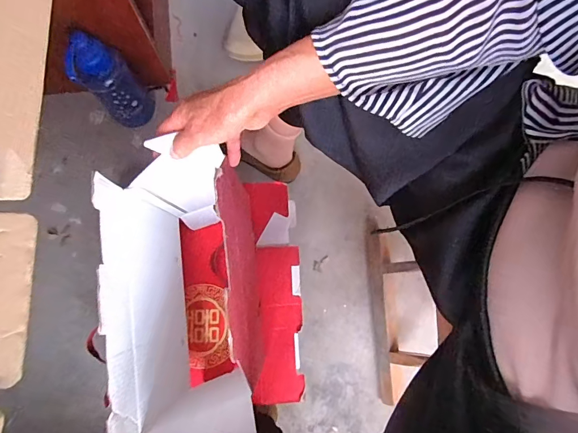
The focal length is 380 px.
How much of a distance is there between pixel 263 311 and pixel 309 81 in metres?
0.42

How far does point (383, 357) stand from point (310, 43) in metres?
0.58

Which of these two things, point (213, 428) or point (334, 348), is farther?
point (334, 348)

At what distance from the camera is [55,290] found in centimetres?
73.2

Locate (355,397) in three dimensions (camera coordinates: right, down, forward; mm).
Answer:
(124, 337, 709)

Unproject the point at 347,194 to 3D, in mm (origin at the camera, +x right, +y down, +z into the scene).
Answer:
(121, -46, 793)

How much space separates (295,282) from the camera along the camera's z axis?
25.86 inches

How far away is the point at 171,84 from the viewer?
80.6 centimetres

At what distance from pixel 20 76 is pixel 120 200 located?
14.0cm

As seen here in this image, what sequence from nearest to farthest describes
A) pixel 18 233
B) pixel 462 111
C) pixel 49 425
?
pixel 18 233 < pixel 462 111 < pixel 49 425

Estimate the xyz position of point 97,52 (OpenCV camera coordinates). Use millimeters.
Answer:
(-320, -274, 635)

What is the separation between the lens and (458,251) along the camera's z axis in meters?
0.35

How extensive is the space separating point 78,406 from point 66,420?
0.03 meters

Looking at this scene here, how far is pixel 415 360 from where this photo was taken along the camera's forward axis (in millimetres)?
653

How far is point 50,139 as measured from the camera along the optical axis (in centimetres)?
77.9

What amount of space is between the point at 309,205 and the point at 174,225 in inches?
11.78

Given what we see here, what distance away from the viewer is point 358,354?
0.72 meters

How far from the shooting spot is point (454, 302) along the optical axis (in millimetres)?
363

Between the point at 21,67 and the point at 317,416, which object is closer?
the point at 21,67

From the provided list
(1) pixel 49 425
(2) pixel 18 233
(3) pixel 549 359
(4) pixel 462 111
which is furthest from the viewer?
(1) pixel 49 425

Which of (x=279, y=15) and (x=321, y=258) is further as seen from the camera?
(x=321, y=258)

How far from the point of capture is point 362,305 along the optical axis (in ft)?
2.46

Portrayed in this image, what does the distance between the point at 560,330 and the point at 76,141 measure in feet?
2.81
